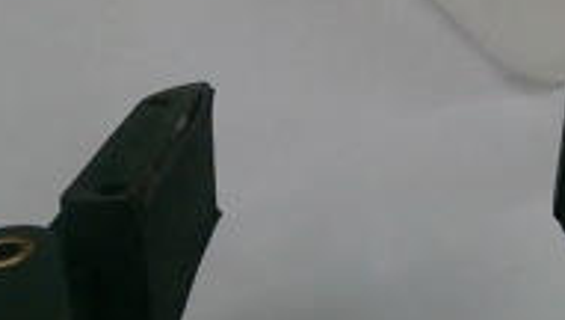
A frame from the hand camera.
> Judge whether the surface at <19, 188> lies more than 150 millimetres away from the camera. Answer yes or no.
yes
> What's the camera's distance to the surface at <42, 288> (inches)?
Depth: 2.6 inches.
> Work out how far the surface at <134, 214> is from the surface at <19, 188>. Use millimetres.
Estimated: 143 millimetres.
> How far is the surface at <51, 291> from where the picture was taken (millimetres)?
Approximately 65 millimetres.
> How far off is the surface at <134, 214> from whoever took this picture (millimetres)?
Estimated at 72 millimetres.
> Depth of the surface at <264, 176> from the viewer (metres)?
It's about 0.198 metres away.
